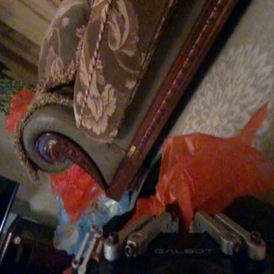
farther item, point column 27, row 242 vs point column 85, row 219: point column 27, row 242
point column 135, row 188 z distance from camera (feet): 4
farthest of point column 160, row 82 and point column 31, row 211: point column 31, row 211
point column 129, row 193 vs point column 29, row 160 farther: point column 129, row 193
